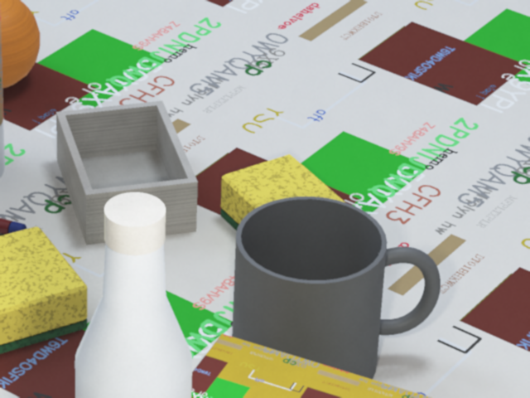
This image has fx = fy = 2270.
1. Taking 11 ft as the threshold, is the spot at <76, 194> beyond it from the camera? Return JSON.
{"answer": false}
2. distance camera the tray @ <124, 163>
(Unit: feet) Return JSON.
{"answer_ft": 5.1}
3. Length of the straight line joining the tray @ <124, 163> and the mug @ <320, 308>? (Unit: feet) Return JSON.
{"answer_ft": 1.0}
4. I want to know how far the spot at <296, 26> is from the spot at <246, 314>. (Unit: feet) Return JSON.
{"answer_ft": 1.4}
5. How far off is the mug @ <320, 308> from whoever took this picture? (Unit: feet) Return JSON.
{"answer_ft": 4.3}
6. distance from camera to the spot at <440, 313>? (Unit: feet) Return JSON.
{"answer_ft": 4.7}
7. 10 ft — is the spot at <296, 26> closer than that to the camera? Return JSON.
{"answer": true}
8. What distance separates the spot at <2, 124> from the camera? (Unit: feet) Return JSON.
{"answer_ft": 5.0}
